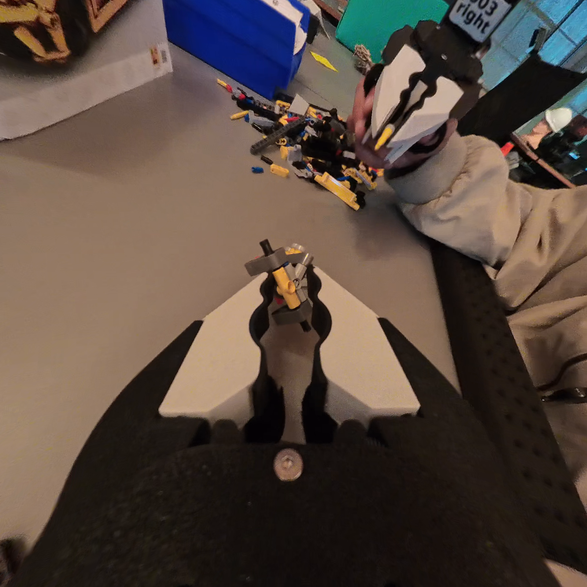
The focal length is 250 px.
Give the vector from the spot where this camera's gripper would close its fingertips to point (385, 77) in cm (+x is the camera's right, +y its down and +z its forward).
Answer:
(7.0, -15.1, 3.5)

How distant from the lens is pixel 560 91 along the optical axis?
0.836 m

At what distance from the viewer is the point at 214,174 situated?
10.29 inches

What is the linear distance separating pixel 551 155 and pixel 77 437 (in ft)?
12.430

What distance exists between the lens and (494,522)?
0.045 meters

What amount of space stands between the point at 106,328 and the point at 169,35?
478 mm

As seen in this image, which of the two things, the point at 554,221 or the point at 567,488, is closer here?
the point at 567,488

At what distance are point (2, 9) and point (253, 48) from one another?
31.2cm

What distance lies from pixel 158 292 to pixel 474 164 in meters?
0.392

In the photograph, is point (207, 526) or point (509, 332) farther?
point (509, 332)

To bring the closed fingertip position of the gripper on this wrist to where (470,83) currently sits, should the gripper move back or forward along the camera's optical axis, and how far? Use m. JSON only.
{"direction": "forward", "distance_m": 0.063}

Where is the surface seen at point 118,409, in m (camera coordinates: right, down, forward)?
(-0.045, 0.030, 0.063)

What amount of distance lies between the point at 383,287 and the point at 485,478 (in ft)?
0.796

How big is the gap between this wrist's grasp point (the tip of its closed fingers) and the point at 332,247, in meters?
0.141

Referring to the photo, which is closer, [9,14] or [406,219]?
[9,14]

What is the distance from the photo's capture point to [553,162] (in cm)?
244.8

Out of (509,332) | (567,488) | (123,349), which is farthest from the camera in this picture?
(509,332)

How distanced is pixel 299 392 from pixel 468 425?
0.419 feet

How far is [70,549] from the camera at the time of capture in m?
0.041

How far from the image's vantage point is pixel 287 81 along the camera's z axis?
39.2 cm

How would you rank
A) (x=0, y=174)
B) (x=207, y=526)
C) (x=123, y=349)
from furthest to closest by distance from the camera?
(x=0, y=174)
(x=123, y=349)
(x=207, y=526)

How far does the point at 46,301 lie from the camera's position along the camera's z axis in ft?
0.467

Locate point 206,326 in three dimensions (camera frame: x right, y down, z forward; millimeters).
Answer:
(-32, 12, 91)

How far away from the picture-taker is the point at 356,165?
15.15 inches

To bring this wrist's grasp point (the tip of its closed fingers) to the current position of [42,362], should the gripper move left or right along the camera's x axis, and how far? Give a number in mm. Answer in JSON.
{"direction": "left", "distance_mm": 131}

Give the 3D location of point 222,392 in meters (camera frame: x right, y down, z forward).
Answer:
(-0.020, 0.027, 0.068)

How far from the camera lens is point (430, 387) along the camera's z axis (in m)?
0.069
